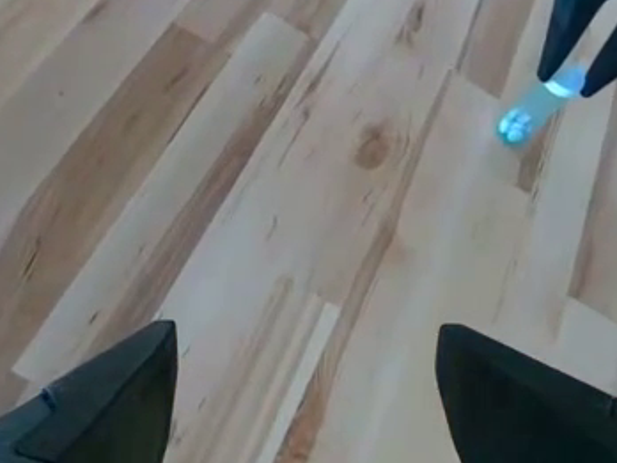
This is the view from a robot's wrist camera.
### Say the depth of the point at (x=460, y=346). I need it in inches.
approximately 3.9 inches

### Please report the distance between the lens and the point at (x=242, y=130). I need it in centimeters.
approximately 35.1 centimeters

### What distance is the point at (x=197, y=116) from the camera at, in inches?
approximately 13.6 inches

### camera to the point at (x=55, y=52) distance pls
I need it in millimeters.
approximately 331 millimeters

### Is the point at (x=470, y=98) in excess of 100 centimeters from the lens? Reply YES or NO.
NO

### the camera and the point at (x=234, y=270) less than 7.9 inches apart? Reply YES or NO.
NO

